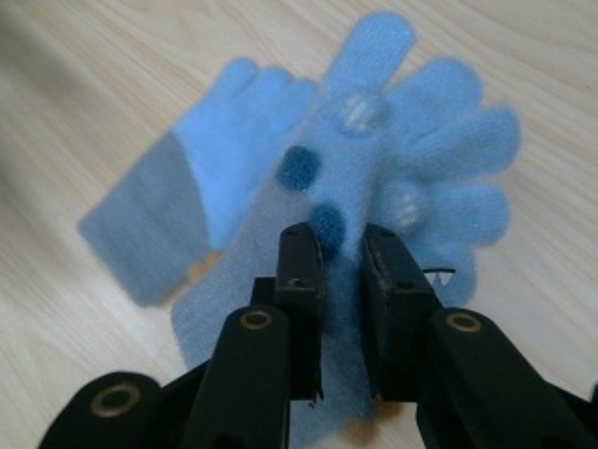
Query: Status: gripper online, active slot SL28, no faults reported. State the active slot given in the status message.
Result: The active slot is SL28.
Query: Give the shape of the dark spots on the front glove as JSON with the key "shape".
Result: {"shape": "round"}
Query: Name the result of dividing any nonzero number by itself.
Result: Always one
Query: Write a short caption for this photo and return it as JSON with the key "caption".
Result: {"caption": "A black gripper over a pair of knitted gloves"}
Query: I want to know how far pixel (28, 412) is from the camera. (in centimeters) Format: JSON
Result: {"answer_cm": 19.0}
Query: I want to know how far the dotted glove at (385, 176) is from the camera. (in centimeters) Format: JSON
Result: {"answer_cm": 9.1}
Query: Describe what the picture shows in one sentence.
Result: A black robotic gripper reaches over two blue and grey knitted gloves lying on a light wood-grain surface.
